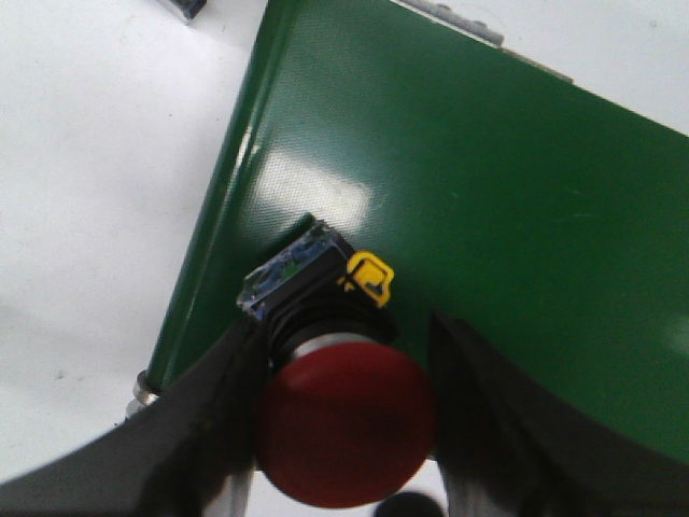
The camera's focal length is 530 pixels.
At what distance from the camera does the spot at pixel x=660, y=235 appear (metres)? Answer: 0.212
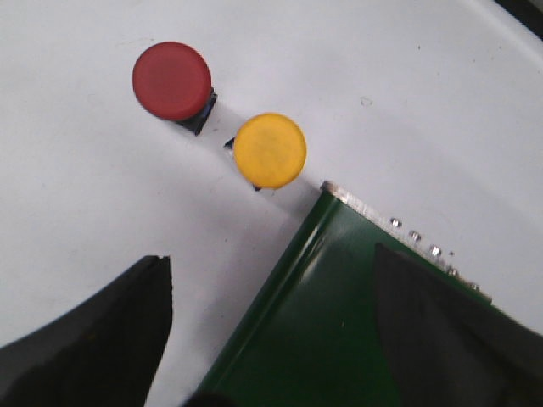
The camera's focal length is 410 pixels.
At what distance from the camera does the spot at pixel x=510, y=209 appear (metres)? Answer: 0.311
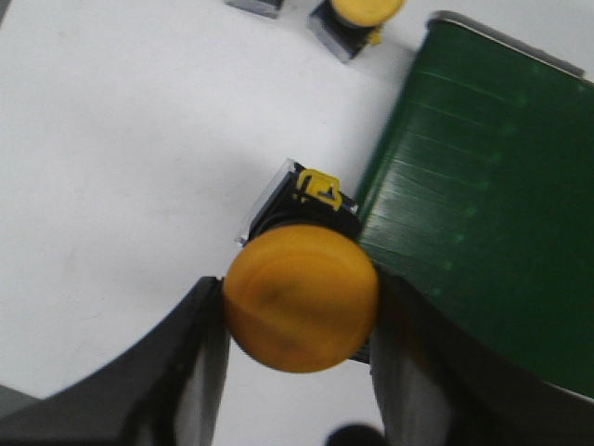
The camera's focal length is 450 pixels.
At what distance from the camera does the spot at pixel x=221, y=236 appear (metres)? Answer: 0.295
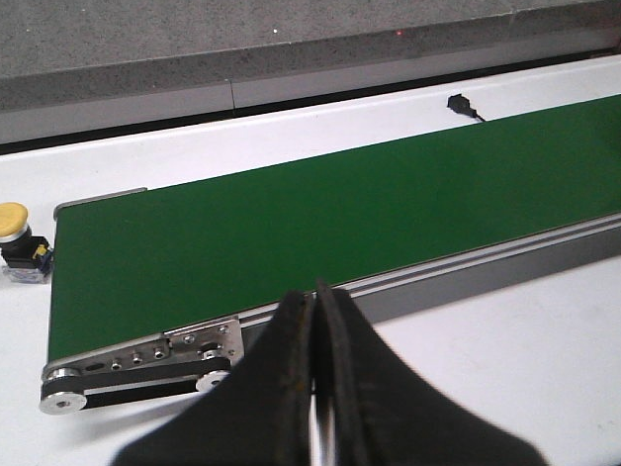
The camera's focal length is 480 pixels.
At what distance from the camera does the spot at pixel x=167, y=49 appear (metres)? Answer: 0.550
